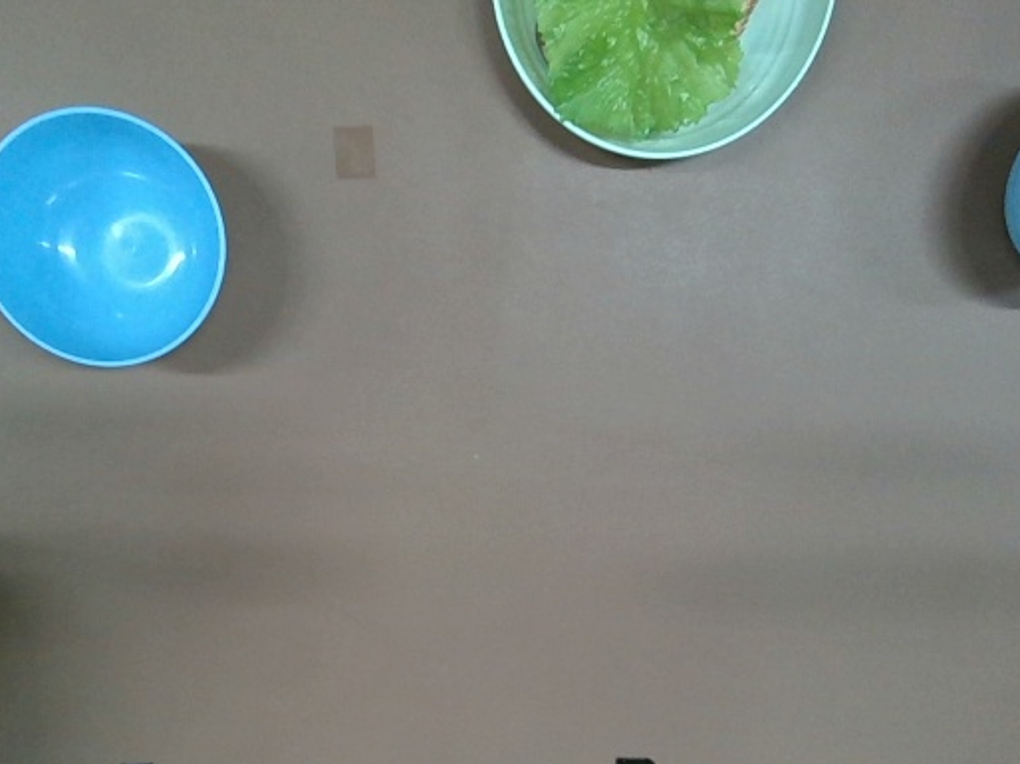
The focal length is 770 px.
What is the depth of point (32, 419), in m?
0.48
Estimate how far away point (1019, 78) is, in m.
0.47
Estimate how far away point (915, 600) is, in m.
0.55
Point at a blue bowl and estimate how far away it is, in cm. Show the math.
Pixel: (96, 217)
Edge pixels: (12, 322), (184, 151)
Size in pixels = sqrt((184 - 12)**2 + (322 - 151)**2) = 243 px
Actual size ~ 13.3 cm
Depth = focal length * actual size / size in pixels = 770 * 13.3 / 243 = 42.1 cm
